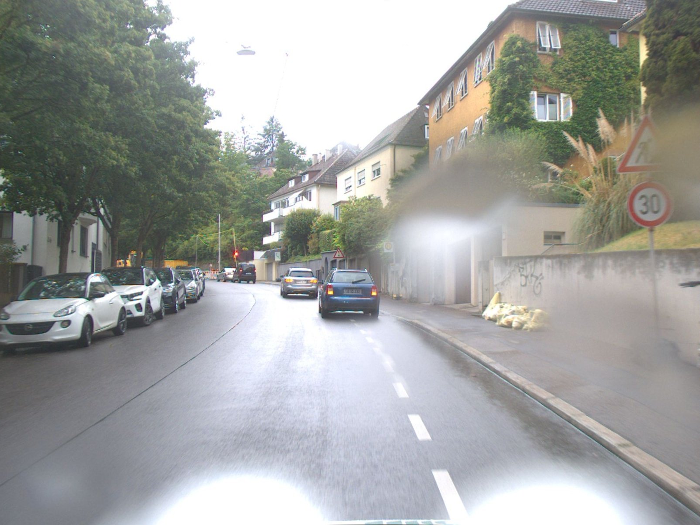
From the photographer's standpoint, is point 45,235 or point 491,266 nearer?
point 491,266

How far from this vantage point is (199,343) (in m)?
14.0

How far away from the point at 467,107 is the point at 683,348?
3242 centimetres

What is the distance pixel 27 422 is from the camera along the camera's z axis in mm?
7189

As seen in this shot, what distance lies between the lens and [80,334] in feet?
46.9

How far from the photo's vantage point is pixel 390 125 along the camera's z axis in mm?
71118

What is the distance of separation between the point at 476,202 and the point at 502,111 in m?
7.59

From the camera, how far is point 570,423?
6858 millimetres

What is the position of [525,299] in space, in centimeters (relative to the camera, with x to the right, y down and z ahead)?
(425, 86, 1695)

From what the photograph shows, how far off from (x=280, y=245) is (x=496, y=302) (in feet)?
182

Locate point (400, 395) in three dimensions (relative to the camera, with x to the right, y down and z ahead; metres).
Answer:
(0.58, 1.47, 8.14)

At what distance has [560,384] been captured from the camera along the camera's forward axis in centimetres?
837

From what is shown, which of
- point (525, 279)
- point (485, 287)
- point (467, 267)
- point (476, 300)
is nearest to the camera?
point (525, 279)

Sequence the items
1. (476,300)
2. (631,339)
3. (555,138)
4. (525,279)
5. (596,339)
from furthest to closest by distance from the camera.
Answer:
(555,138), (476,300), (525,279), (596,339), (631,339)

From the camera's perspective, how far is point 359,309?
67.3 feet

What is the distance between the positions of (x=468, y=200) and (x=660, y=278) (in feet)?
57.7

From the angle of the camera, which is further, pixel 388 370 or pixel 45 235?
pixel 45 235

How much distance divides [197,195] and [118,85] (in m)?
19.5

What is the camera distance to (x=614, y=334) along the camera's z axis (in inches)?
468

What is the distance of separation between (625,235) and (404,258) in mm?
16802

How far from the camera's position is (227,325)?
18.0 meters

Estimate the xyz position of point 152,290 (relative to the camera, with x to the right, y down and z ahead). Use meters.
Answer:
(-5.57, 0.75, 20.30)

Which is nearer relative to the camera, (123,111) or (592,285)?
(592,285)
